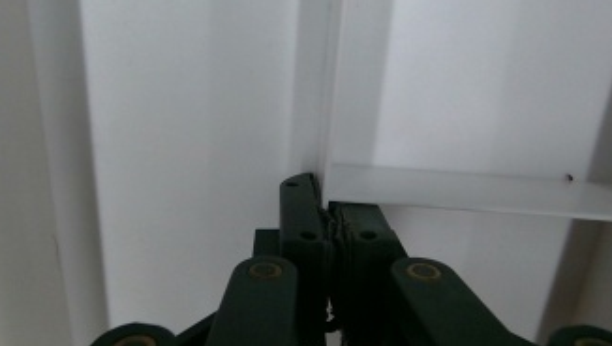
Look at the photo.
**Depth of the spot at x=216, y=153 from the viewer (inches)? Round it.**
Somewhere near 6in.

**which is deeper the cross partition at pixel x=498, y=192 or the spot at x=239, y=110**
My answer is the spot at x=239, y=110.

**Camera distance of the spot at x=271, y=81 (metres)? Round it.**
Depth: 0.15m.

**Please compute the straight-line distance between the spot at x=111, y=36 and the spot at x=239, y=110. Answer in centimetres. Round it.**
About 5cm.

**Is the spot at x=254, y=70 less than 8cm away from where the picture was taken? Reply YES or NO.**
NO

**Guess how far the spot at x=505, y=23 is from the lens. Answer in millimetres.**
I'd estimate 146mm.

